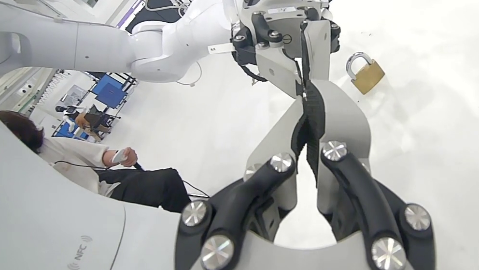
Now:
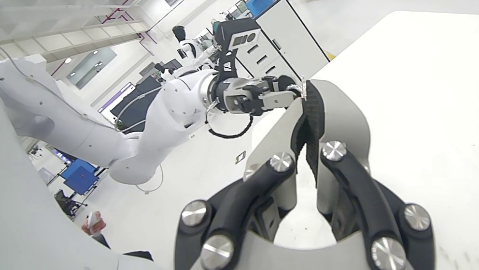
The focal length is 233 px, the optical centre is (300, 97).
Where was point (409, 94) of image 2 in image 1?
out of view
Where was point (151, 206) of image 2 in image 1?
[176, 122]
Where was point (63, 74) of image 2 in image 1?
out of view
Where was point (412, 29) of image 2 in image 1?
out of view
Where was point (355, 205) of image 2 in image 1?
on the gripper
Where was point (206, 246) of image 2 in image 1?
on the gripper
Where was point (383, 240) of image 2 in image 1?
on the gripper
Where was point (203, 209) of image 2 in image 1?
on the gripper
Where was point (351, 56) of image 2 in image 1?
out of view
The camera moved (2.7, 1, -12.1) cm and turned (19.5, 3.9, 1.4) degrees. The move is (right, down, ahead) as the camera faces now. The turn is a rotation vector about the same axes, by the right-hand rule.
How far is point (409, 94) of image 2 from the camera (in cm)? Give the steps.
In image 1: out of view, so can't triangulate
Estimated depth ≈ 40.6 cm
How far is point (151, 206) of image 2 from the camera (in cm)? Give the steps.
In image 1: (176, 122)
Lens distortion: too large to triangulate
Estimated depth ≈ 284.1 cm
